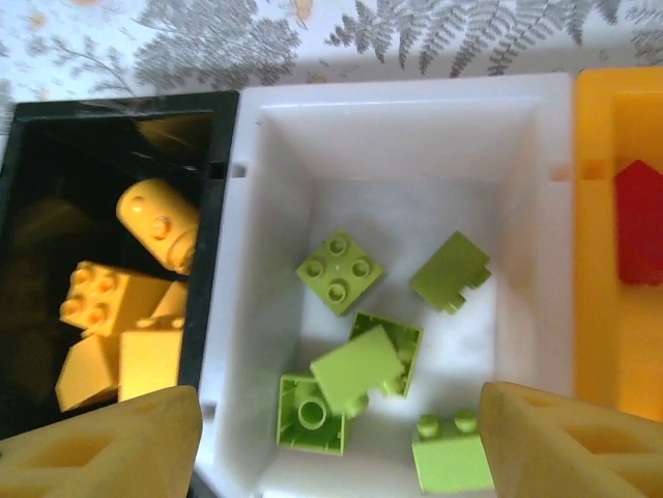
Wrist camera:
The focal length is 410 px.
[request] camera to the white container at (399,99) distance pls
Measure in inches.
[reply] 5.7
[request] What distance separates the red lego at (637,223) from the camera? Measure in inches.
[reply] 6.2
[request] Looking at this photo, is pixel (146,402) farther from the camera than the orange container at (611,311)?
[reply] no
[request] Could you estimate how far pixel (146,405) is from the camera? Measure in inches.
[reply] 3.2
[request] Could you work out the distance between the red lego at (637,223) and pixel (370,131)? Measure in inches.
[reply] 4.4
